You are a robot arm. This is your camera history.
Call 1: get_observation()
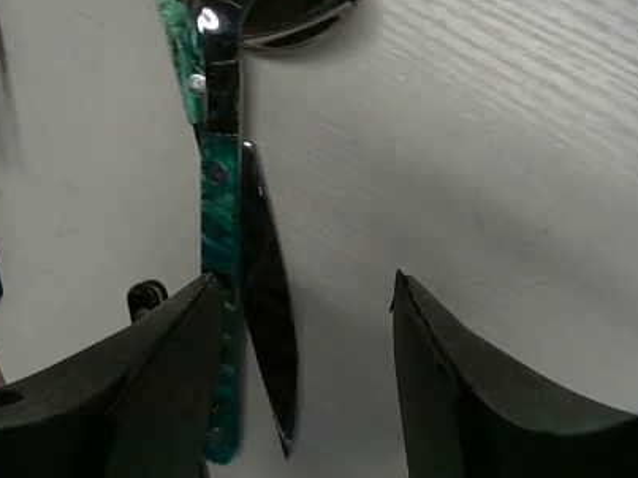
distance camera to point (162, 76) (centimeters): 20.7
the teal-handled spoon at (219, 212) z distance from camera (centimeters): 19.8
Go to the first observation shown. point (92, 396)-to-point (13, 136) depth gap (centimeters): 14.4
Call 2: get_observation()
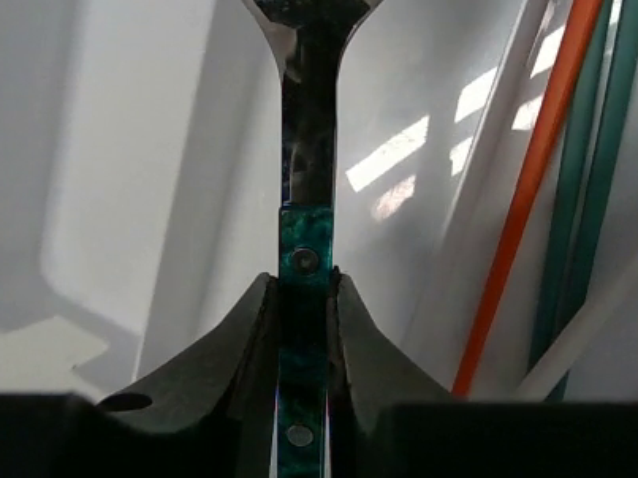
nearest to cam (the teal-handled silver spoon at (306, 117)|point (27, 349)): teal-handled silver spoon at (306, 117)
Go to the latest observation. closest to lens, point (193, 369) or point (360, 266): point (193, 369)
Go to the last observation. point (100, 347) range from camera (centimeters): 25.8
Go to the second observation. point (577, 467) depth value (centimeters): 3.2
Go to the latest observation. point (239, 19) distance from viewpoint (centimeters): 19.7
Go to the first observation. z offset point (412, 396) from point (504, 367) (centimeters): 2.4
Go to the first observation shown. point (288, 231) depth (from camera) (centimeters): 20.8
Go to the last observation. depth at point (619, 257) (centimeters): 16.7
